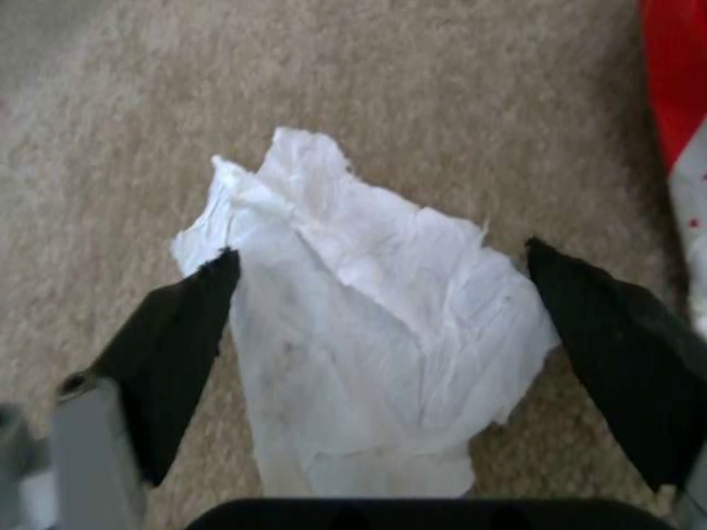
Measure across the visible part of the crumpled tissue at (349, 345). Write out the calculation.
True size: about 12.9 cm
Opposite edges: (172, 244), (488, 424)
Size in pixels = sqrt((488 - 172)^2 + (424 - 244)^2) = 364 px
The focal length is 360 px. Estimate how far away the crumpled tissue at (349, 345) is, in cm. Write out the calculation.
Distance from the camera = focal length * true size / size in pixels = 360 * 12.9 / 364 = 12.8 cm
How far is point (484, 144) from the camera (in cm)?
13.3
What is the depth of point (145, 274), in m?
0.15
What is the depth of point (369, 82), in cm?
14.8
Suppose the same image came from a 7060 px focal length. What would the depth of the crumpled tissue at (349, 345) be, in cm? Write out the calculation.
Distance from the camera = focal length * true size / size in pixels = 7060 * 12.9 / 364 = 250.2 cm
